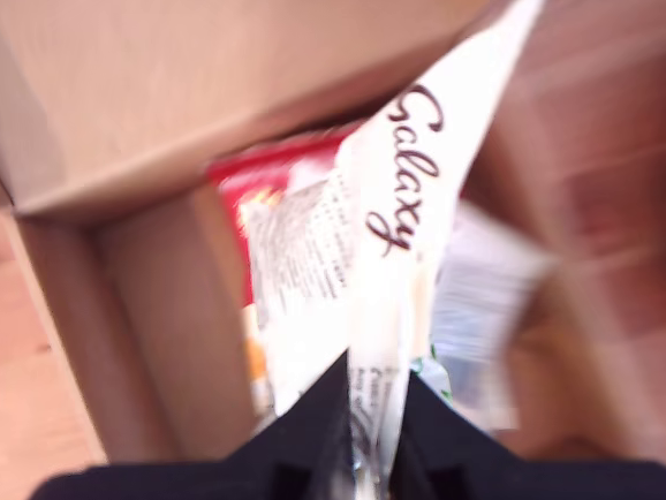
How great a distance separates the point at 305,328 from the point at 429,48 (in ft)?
0.418

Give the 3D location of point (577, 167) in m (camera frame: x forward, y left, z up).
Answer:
(0.270, -0.128, 0.043)

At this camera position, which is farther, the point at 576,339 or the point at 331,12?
the point at 576,339

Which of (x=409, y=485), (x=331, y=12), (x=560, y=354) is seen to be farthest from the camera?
(x=560, y=354)

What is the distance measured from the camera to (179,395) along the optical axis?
10.35 inches

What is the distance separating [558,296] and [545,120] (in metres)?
0.092

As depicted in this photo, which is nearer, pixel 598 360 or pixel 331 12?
pixel 331 12

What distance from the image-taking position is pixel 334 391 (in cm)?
10.4

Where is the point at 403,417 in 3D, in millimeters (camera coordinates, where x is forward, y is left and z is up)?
(93, -13, -30)

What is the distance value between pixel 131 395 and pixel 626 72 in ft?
0.963

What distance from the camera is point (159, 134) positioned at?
0.206m

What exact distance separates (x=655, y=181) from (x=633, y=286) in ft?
0.186

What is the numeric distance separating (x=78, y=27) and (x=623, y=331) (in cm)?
28.3

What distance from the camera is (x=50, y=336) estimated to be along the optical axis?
203 millimetres

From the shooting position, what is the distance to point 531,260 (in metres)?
0.267

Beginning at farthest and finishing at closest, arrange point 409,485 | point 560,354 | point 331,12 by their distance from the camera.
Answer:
point 560,354 > point 331,12 > point 409,485

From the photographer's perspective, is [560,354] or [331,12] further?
[560,354]

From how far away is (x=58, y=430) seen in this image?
264mm

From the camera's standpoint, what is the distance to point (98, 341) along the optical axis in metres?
0.229

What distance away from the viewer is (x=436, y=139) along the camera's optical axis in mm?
100

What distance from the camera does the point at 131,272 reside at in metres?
0.265

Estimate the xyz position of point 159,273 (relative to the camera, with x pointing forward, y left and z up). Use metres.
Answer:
(0.265, 0.087, -0.012)

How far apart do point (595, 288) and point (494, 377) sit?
0.072m
